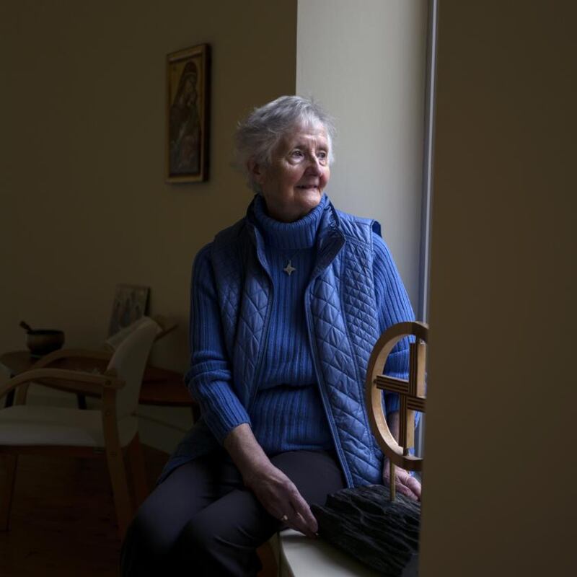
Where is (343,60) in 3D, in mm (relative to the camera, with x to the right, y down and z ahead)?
(184, -762, 2594)

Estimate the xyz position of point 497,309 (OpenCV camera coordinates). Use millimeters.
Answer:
(195, 19, 727)

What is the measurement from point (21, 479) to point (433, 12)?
105 inches

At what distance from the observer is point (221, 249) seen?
6.93 feet

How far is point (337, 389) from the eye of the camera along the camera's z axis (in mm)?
1903

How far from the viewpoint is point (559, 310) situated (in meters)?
0.67

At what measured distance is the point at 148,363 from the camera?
12.7 ft

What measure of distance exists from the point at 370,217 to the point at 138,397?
1144 millimetres

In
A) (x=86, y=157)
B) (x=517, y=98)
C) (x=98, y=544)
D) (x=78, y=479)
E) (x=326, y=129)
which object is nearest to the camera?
(x=517, y=98)

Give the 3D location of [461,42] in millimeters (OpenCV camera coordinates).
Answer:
(170, -242, 764)

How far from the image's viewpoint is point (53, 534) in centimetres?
296

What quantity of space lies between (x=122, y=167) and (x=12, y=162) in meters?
1.16

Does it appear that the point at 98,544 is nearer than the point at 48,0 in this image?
Yes

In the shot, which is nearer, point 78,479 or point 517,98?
point 517,98

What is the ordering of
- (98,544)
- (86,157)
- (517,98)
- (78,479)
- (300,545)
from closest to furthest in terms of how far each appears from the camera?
(517,98)
(300,545)
(98,544)
(78,479)
(86,157)

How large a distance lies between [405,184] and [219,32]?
116cm

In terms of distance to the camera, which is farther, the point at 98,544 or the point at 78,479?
the point at 78,479

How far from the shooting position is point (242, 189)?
3.17 meters

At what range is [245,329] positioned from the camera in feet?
6.46

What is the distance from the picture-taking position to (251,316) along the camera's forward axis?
1980 mm

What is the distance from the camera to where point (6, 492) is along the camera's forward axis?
300 cm

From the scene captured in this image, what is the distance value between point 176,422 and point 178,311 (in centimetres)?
55

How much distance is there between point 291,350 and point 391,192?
940 mm
